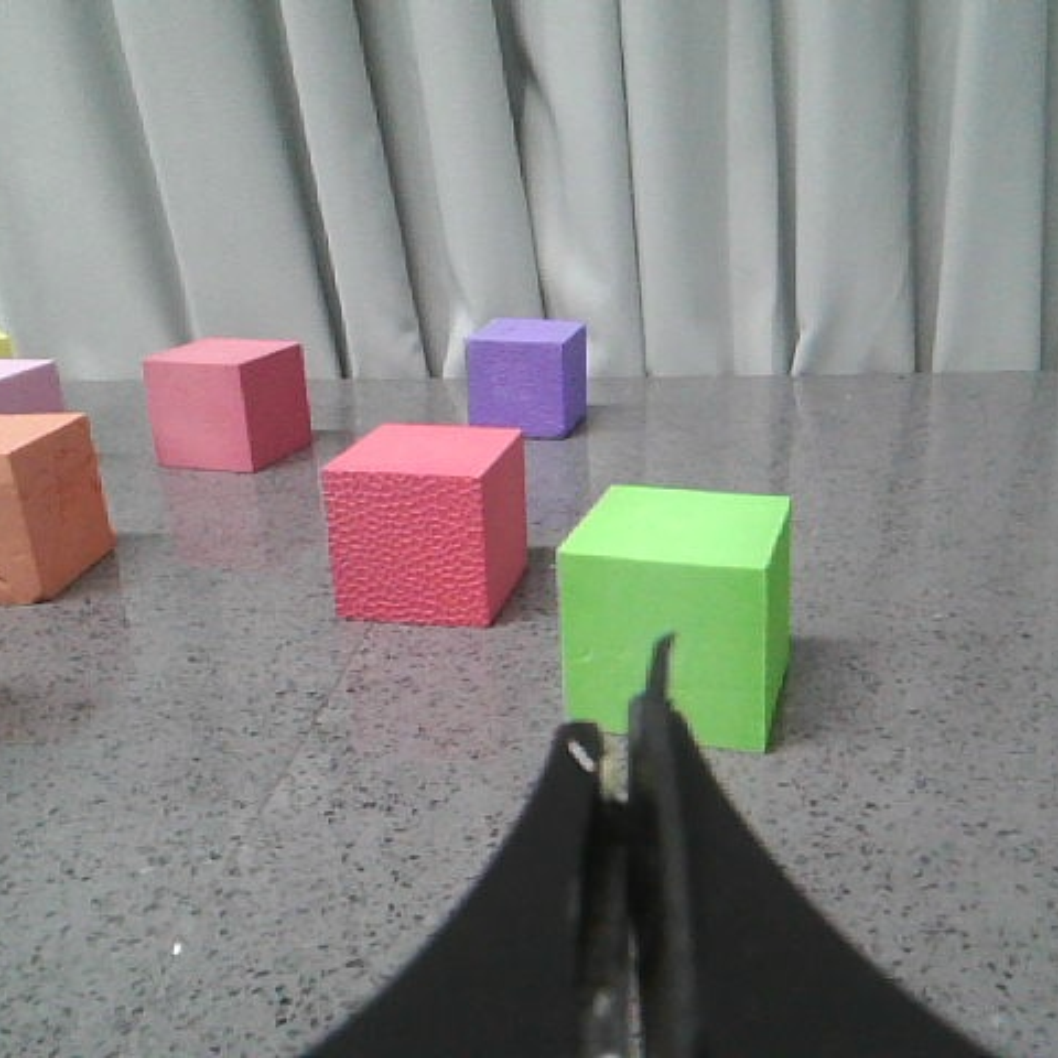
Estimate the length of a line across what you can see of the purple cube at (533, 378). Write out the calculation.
Physical size ≈ 7.1 cm
Edge pixels: (468, 378), (585, 378)
Apparent size = 585 − 468 = 117 px
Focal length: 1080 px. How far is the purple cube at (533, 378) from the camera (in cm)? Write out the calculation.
Depth = focal length × physical size / apparent size = 1080 × 7.1 / 117 = 65.5 cm
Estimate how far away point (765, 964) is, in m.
0.070
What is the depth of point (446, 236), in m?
0.755
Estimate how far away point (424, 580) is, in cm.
39.7
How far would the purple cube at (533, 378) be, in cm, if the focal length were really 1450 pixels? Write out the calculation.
Depth = focal length × physical size / apparent size = 1450 × 7.1 / 117 = 88.0 cm
